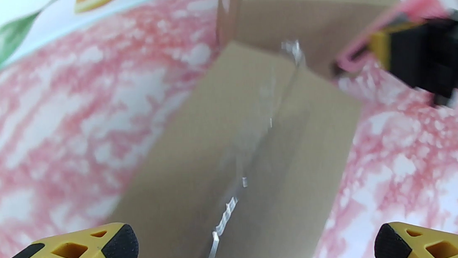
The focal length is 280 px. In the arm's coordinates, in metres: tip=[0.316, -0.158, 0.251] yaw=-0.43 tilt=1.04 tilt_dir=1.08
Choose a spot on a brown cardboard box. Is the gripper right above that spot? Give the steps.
Brown cardboard box: at (250, 159)
Where the gripper would land: (227, 246)
Error right in the image: about 0.015 m
Error up in the image: about 0.061 m
Image right, in the arm's axes = (cos(yaw), sin(yaw)) = (cos(-0.43), sin(-0.43)) = (0.909, -0.417)
Image up, in the arm's axes = (-sin(yaw), cos(yaw)) = (0.417, 0.909)
Move = error right * image right + error up * image up = 0.015 * (0.909, -0.417) + 0.061 * (0.417, 0.909) = (0.039, 0.049) m
Goal = tip + move = (0.316, -0.158) + (0.039, 0.049) = (0.355, -0.109) m
Distance to move = sqrt(0.039^2 + 0.049^2) = 0.063 m
Lined up (within 0.02 m)? 0.063 >= 0.02, so no
